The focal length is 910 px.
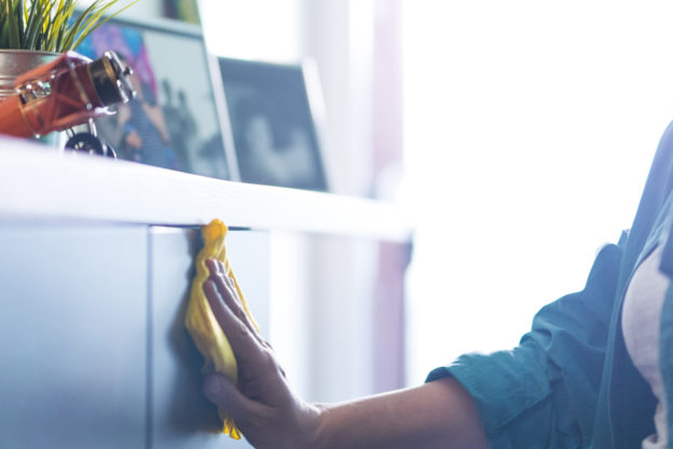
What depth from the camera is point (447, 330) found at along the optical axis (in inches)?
121

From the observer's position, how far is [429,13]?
3.04 metres

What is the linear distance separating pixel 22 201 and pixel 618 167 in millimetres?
2619

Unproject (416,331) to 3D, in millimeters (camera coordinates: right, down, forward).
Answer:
(269, 360, 3087)

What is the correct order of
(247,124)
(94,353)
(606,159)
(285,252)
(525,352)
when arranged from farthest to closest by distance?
(606,159), (285,252), (247,124), (525,352), (94,353)

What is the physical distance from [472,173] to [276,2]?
112 cm

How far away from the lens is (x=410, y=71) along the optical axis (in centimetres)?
312

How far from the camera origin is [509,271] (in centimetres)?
301

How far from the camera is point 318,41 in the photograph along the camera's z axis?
2.52 metres

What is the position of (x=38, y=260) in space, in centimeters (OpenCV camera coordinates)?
(-16, 2, 47)

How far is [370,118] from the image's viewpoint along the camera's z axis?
9.26 ft

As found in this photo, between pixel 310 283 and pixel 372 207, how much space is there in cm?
106

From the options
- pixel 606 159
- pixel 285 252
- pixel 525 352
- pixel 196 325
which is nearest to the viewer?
pixel 196 325

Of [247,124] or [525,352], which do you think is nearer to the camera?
[525,352]

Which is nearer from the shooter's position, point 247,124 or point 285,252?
point 247,124

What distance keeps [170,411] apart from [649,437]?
433 millimetres

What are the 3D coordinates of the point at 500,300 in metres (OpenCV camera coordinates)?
(0.54, 0.25, 3.04)

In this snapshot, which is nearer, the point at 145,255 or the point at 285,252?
the point at 145,255

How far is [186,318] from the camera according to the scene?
2.33 ft

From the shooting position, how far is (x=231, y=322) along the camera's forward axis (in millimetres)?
747

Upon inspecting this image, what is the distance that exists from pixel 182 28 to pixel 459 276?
1906 mm

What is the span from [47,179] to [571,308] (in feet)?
2.29

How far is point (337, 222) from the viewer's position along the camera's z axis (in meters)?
1.18
